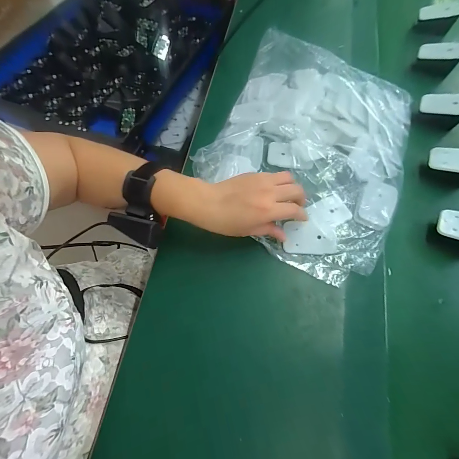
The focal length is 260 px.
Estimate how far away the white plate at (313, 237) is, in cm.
34.9
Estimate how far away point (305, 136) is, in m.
0.349
